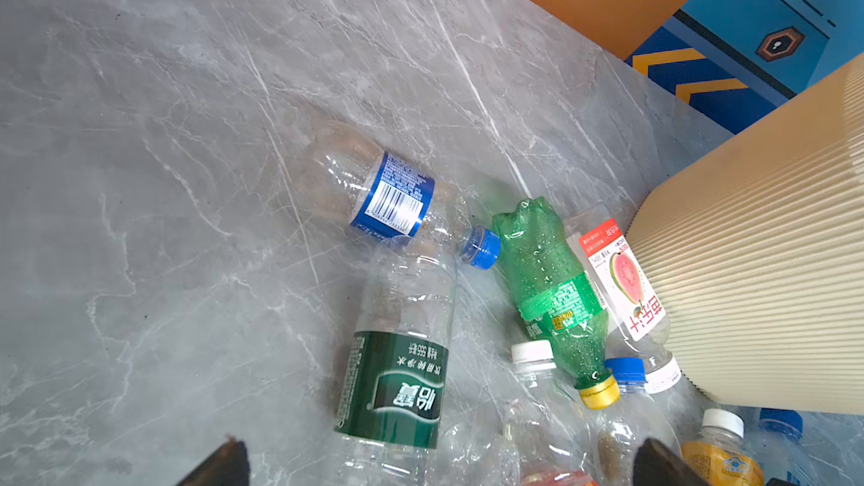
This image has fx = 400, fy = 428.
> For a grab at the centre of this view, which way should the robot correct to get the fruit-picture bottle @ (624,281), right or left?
right
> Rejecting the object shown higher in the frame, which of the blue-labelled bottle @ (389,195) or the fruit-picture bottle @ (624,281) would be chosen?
the fruit-picture bottle
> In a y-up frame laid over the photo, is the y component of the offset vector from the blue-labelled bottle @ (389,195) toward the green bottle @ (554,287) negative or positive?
negative
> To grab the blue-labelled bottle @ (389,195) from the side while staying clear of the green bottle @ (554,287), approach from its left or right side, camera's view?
left
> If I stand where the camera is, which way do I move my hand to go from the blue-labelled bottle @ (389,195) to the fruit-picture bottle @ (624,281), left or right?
right
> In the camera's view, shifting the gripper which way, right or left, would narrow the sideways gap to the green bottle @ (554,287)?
right
